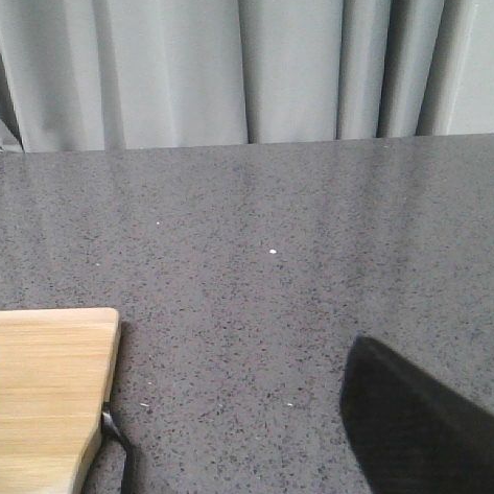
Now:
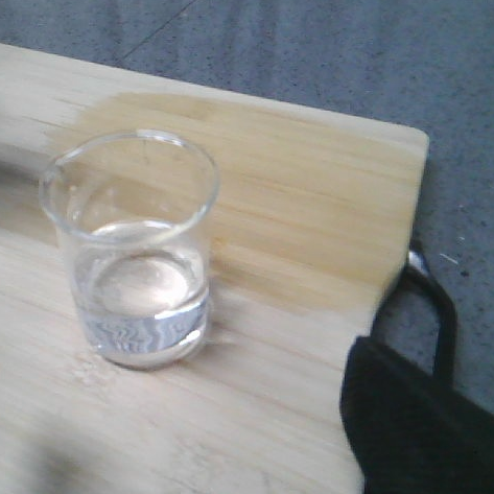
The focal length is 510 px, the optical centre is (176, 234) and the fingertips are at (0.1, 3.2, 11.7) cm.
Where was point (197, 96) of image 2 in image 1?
out of view
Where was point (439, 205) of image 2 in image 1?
[134, 360]
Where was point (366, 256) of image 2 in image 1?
[70, 431]
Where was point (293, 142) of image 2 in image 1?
[20, 346]
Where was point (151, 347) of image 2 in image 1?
out of view
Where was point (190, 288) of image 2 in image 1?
out of view
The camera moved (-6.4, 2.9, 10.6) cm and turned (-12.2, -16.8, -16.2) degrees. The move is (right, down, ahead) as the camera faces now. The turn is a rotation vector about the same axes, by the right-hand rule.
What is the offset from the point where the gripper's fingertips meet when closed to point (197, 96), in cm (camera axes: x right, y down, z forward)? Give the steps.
In image 1: out of view, so can't triangulate
Depth ≈ 29.3 cm
Right of the camera = (x − centre x) × depth / focal length = (197 − 176) × 29.3 / 510 = 1.2 cm
Down from the camera = (y − centre y) × depth / focal length = (96 − 234) × 29.3 / 510 = -7.9 cm
From the fingertips = (right, down, depth) − fingertips = (1.2, -7.9, 29.3) − (0.1, 3.2, 11.7) = (1.1, -11.1, 17.6) cm
Would the fingertips close on that exact spot? no
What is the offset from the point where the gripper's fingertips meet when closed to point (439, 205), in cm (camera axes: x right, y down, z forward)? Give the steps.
In image 1: (134, 360)
Lens distortion: small
Without the rotation = (134, 360) rotated by (12.2, 16.8, 16.2) degrees = (265, 255)
Disparity in x = 265 − 439 = -174 px
Pixels from centre = 265 − 176 = 89 px
Depth = (focal length × move right − pixels from centre × move ahead) / disparity = (510 × (-6.4) − 89 × 10.6) / (-174) = (-3264 − 943.4) / (-174) = -4207.4 / (-174) = 24.2 cm
Right of the camera = (x − centre x) × depth / focal length = (439 − 176) × 24.2 / 510 = 12.5 cm
Down from the camera = (y − centre y) × depth / focal length = (205 − 234) × 24.2 / 510 = -1.4 cm
From the fingertips = (right, down, depth) − fingertips = (12.5, -1.4, 24.2) − (0.1, 3.2, 11.7) = (12.4, -4.6, 12.5) cm
Would the fingertips close on that exact spot? no
